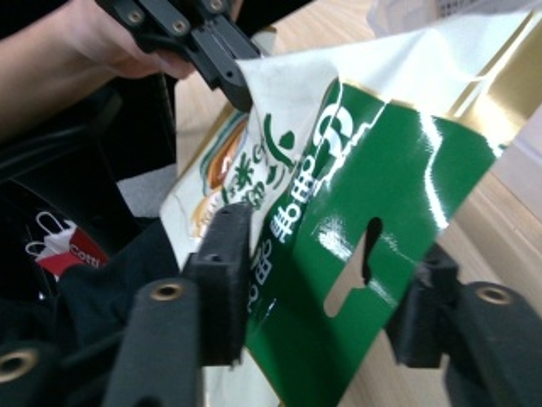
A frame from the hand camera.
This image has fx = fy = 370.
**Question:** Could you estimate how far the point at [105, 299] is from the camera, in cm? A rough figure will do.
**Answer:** Approximately 33 centimetres.

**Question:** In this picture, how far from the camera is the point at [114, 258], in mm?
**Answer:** It's about 351 millimetres away.

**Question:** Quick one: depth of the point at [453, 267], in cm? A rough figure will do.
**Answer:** I'd estimate 7 centimetres.

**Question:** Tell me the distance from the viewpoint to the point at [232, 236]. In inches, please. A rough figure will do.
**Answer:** 3 inches.

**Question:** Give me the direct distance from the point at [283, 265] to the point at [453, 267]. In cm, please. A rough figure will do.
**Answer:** My estimate is 4 centimetres.

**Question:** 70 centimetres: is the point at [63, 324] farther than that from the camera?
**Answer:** No.

